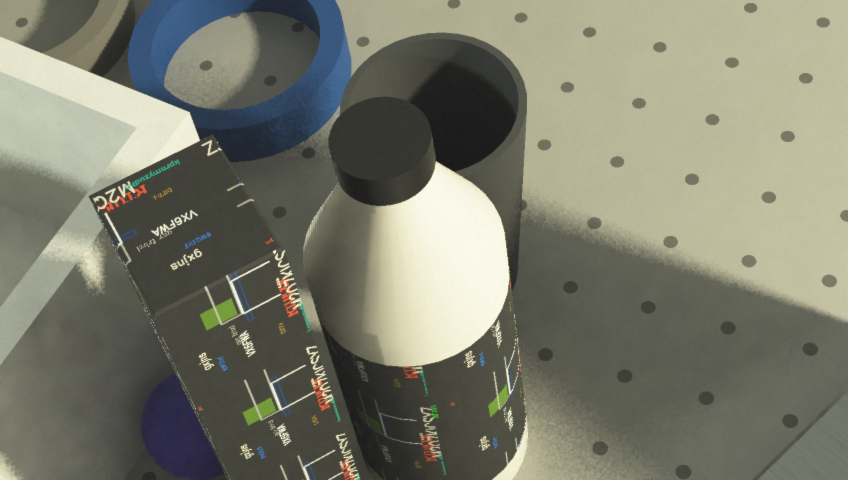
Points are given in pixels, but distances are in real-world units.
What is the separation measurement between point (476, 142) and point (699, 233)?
0.345ft

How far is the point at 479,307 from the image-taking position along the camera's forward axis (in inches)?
19.99

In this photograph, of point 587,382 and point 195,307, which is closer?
point 195,307

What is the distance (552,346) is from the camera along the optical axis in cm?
64.9

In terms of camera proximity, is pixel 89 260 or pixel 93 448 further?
pixel 93 448

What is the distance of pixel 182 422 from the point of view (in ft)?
1.974

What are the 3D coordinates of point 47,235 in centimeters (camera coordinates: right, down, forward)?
(-16.2, -0.2, 70.1)

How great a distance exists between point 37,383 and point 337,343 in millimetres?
108

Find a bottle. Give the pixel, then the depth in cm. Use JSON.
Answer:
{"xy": [416, 304], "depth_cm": 49.7}

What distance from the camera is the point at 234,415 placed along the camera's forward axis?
48.4 cm

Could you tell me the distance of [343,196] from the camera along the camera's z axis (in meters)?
0.489

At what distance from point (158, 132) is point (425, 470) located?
0.153 metres

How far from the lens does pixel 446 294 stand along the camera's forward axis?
0.498 metres

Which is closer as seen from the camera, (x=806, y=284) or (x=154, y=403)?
(x=154, y=403)

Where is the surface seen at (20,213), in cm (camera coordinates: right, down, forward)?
(-17.5, -1.2, 70.9)

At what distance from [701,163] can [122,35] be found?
0.271 metres

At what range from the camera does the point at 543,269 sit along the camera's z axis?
66.9 centimetres

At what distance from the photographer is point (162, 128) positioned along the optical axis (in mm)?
576
